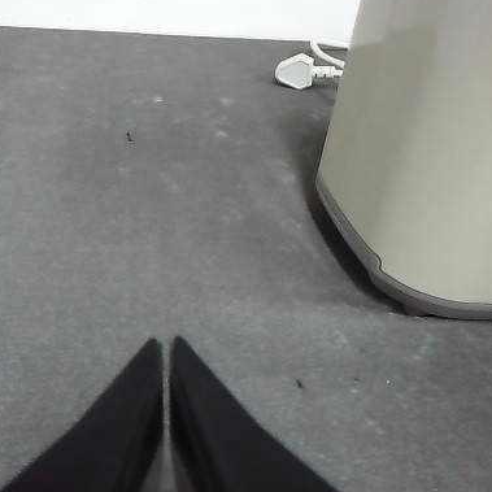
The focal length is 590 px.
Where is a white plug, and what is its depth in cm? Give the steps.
Position in the image: (296, 72)
Opposite edges: (301, 53), (312, 84)
Size in pixels = sqrt((312 - 301)^2 + (84 - 53)^2) = 33 px
Physical size: about 3.2 cm
Depth = focal length * physical size / size in pixels = 590 * 3.2 / 33 = 57.2 cm
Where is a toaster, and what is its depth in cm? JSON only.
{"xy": [444, 179], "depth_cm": 27.1}
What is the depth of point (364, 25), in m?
0.324
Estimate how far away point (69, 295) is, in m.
0.316
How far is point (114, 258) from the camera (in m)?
0.345
